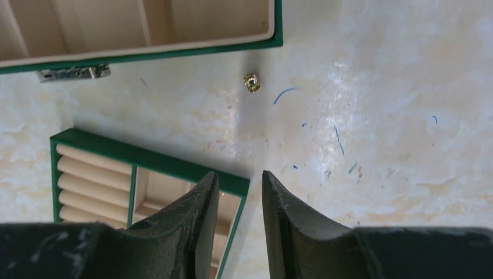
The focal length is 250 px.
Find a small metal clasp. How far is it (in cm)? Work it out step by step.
Position in the image: (72, 72)
Endpoints: (38, 77), (110, 70)
Apparent size = sqrt((110 - 38)^2 + (77 - 70)^2) = 72 px
Real size: about 3.7 cm
Depth = focal length * real size / apparent size = 250 * 3.7 / 72 = 12.8 cm
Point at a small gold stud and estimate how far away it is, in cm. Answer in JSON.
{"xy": [252, 82], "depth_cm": 17.7}
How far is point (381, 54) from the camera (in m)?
0.164
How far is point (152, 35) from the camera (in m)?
0.144
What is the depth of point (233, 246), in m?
0.237
